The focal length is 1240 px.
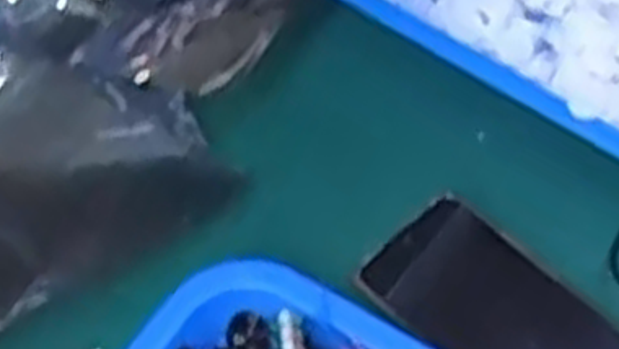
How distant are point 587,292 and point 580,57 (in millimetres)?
136

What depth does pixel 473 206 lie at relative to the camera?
664 mm

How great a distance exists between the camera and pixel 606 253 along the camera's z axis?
633 mm

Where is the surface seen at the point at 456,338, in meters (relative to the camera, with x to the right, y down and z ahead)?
(0.077, 0.086, 0.643)

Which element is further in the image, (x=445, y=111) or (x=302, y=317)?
(x=445, y=111)

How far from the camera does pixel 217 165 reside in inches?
27.12

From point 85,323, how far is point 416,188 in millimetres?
190

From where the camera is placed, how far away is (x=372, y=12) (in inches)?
27.87

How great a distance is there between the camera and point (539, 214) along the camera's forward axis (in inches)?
25.57

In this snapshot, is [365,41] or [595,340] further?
[365,41]

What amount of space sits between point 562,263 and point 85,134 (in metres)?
0.275

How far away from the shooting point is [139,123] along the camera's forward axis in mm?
700

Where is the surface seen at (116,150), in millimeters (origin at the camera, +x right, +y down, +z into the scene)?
(-107, -13, 697)

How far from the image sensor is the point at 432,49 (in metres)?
0.695

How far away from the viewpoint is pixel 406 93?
2.267ft

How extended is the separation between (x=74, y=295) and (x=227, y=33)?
0.542ft

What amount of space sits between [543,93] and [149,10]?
23.0 centimetres

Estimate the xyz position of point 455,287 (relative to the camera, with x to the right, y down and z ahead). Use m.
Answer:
(0.077, 0.060, 0.651)

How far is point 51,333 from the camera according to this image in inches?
25.26

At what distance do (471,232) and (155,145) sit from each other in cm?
18.2
